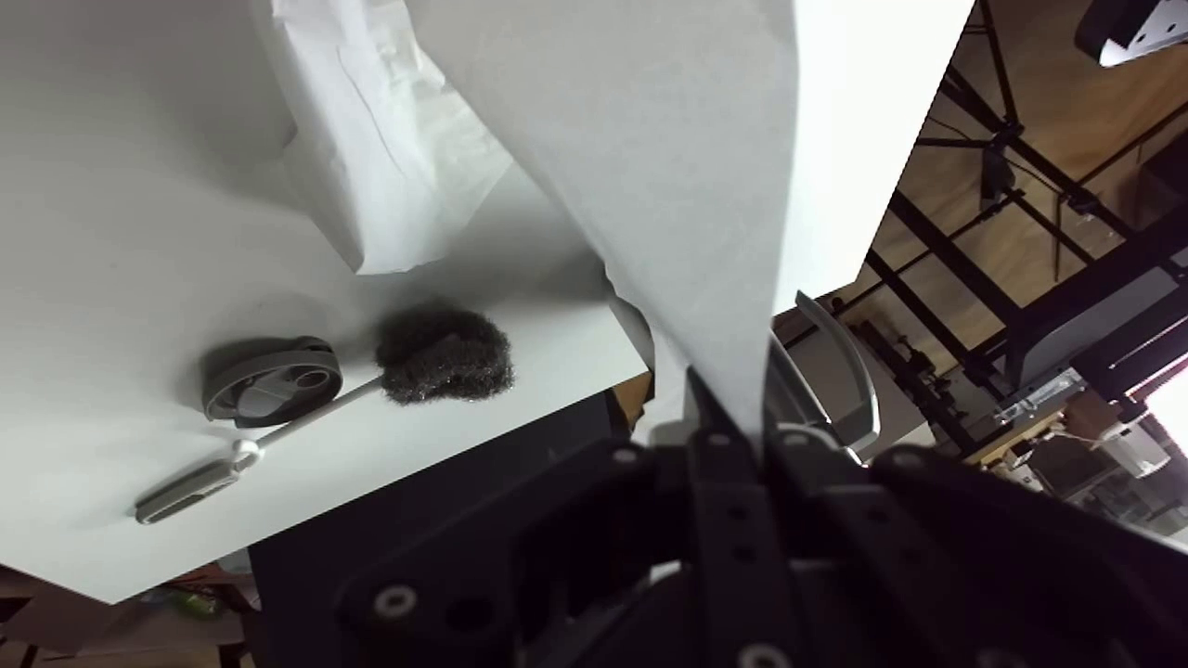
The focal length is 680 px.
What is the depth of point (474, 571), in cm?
9.1
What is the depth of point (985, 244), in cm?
286.7
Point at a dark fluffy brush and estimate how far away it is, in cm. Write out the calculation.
Position in the image: (443, 353)
Endpoints: (376, 357), (509, 349)
Span in pixels = sqrt((509 - 376)^2 + (357 - 349)^2) = 133 px
Physical span ≈ 9.4 cm
Depth = focal length * physical span / span in pixels = 680 * 9.4 / 133 = 48.1 cm
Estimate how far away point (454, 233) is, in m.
0.451
